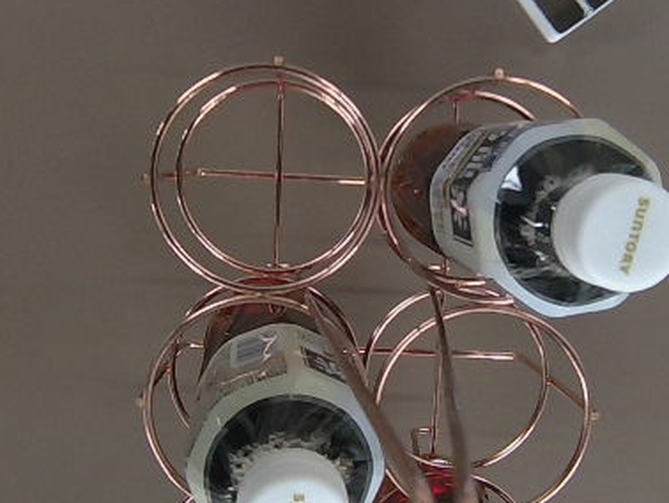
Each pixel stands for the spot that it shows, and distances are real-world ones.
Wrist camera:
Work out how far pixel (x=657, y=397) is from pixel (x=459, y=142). distance from pixel (x=657, y=397) to pixel (x=459, y=142) is roughly 22.4cm
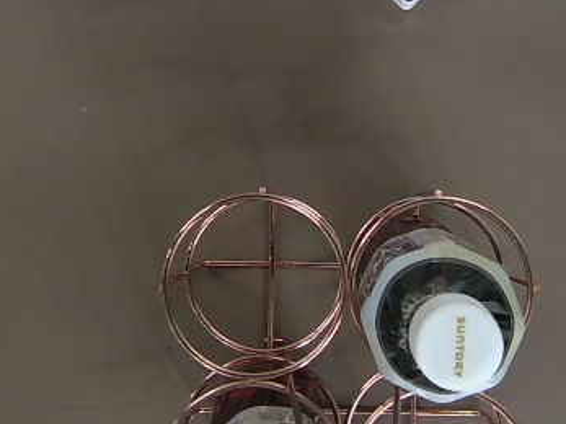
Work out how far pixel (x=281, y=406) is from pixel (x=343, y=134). distance from pixel (x=281, y=406) to pixel (x=343, y=134) is roughly 16.3cm
